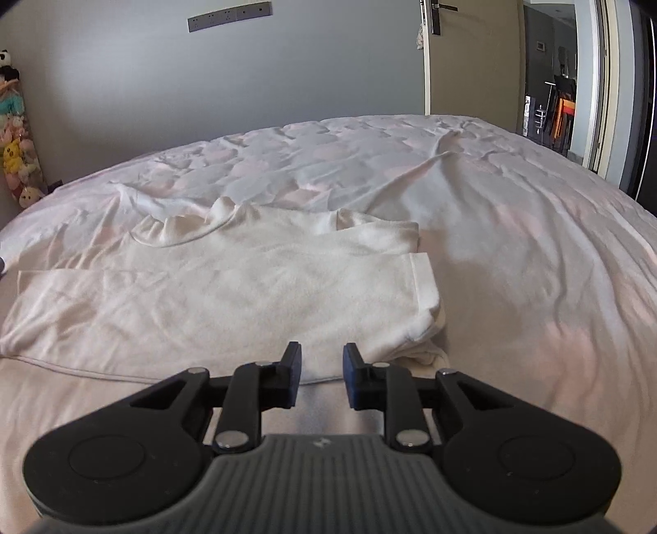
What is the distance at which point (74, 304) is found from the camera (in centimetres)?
23.4

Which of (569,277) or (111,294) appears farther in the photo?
(111,294)

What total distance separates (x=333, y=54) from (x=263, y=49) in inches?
14.34

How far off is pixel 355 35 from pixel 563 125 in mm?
2387

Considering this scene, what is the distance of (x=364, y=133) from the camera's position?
65.8cm

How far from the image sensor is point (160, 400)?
72 mm

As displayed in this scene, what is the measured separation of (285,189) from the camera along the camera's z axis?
1.364 ft

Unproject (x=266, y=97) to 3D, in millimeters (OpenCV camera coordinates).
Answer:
(-297, -938, 1405)

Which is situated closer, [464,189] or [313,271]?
[313,271]

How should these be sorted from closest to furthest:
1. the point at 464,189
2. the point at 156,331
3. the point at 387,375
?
the point at 387,375
the point at 156,331
the point at 464,189

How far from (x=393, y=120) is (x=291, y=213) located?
64.1cm

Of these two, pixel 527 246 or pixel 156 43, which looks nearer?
pixel 527 246

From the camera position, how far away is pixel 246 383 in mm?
82

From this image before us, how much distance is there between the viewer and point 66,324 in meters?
0.21

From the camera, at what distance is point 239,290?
0.25 metres

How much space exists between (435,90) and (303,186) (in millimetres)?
1382

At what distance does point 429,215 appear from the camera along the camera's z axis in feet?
1.05

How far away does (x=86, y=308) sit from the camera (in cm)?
23.4

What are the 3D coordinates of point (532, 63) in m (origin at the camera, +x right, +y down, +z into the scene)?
(3.120, -3.175, 2.937)

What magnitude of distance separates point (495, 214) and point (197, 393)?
0.35 meters

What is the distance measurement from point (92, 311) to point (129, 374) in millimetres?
99

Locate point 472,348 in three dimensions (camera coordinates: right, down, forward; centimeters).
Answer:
(9.9, 4.8, 18.5)

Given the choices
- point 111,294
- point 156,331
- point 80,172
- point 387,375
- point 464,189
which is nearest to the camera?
point 387,375
